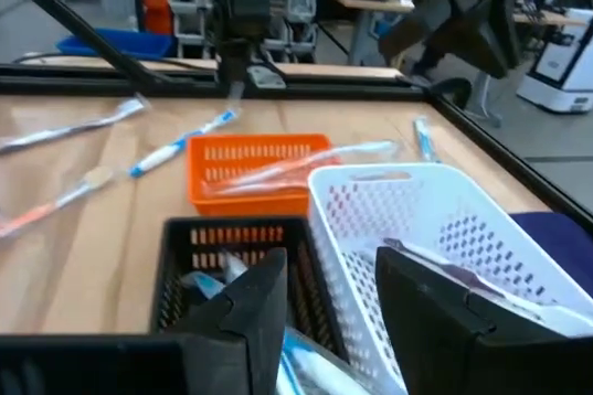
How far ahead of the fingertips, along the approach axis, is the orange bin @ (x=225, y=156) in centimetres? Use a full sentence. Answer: Projected onto the approach axis, the distance from the fingertips to the orange bin @ (x=225, y=156) comes to 28.2 centimetres.
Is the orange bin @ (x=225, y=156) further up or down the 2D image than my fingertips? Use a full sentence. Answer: In the 2D image, the orange bin @ (x=225, y=156) appears further up.
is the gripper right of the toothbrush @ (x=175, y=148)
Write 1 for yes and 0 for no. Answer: 1
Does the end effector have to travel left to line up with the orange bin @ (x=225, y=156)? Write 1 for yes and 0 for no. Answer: 1
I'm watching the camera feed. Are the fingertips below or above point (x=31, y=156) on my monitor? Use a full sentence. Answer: The fingertips appear below point (x=31, y=156) in the camera image.
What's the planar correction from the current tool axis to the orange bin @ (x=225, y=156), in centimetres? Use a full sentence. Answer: In the end effector's frame, pointing the fingers straight at the orange bin @ (x=225, y=156) calls for a shift of 8.7 centimetres left and 3.6 centimetres down.
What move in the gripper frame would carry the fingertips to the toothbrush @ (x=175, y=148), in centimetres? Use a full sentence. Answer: The TCP reaches the toothbrush @ (x=175, y=148) after a tool-frame translation of 15.8 centimetres left, 3.8 centimetres down and 33.2 centimetres forward.
